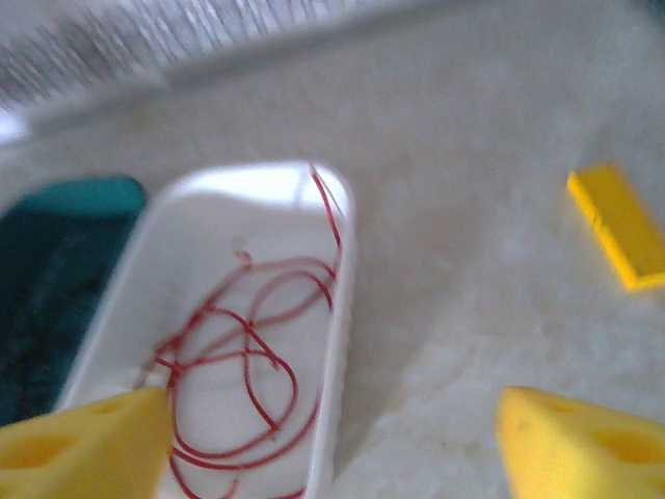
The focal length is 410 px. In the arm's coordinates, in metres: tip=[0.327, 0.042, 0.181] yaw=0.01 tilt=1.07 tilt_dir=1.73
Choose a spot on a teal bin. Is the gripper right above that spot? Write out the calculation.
Teal bin: at (52, 270)
Going straight down, the gripper lands at: (412, 480)
Gap right in the image ≈ -0.317 m
Gap up in the image ≈ 0.179 m
Image right, in the arm's axes = (cos(yaw), sin(yaw)) = (cos(0.01), sin(0.01)) = (1.000, 0.010)
Image up, in the arm's axes = (-sin(yaw), cos(yaw)) = (-0.010, 1.000)
Move = gap right × image right + gap up × image up = -0.317 × (1.000, 0.010) + 0.179 × (-0.010, 1.000) = (-0.319, 0.176) m
New position = tip + move = (0.327, 0.042) + (-0.319, 0.176) = (0.008, 0.218) m
Distance to move = √((-0.319)² + 0.176²) = 0.364 m
Lined up (within 0.02 m)? 0.364 ≥ 0.02, so no
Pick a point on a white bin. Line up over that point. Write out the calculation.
White bin: at (338, 312)
Going straight down, the gripper lands at: (412, 480)
Gap right in the image ≈ -0.034 m
Gap up in the image ≈ 0.093 m
Image right, in the arm's axes = (cos(yaw), sin(yaw)) = (cos(0.01), sin(0.01)) = (1.000, 0.010)
Image up, in the arm's axes = (-sin(yaw), cos(yaw)) = (-0.010, 1.000)
Move = gap right × image right + gap up × image up = -0.034 × (1.000, 0.010) + 0.093 × (-0.010, 1.000) = (-0.035, 0.093) m
New position = tip + move = (0.327, 0.042) + (-0.035, 0.093) = (0.292, 0.135) m
Distance to move = √((-0.035)² + 0.093²) = 0.099 m
Lined up already (within 0.02 m)? 0.099 ≥ 0.02, so no
